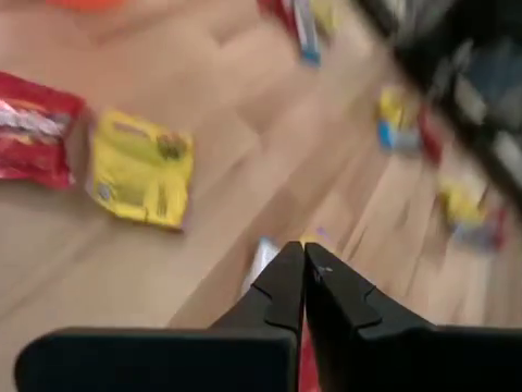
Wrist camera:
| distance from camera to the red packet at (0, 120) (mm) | 199 |
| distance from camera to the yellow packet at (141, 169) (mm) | 242 |
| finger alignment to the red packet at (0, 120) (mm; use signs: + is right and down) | (-167, -30) |
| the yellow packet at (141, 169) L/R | left |
